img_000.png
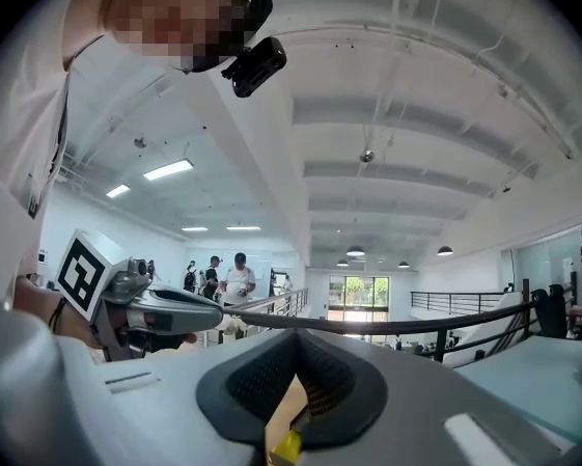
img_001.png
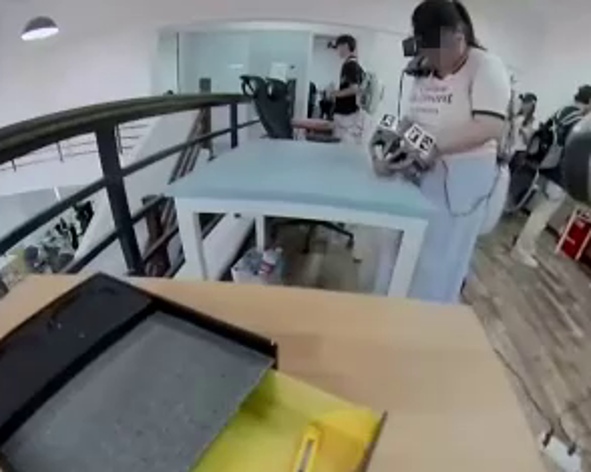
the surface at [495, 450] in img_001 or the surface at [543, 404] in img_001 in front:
the surface at [495, 450] in img_001
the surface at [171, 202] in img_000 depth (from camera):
519 cm
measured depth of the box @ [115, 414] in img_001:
19 cm
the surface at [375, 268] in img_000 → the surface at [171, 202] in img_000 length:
864 cm
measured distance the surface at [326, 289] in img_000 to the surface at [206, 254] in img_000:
525 cm
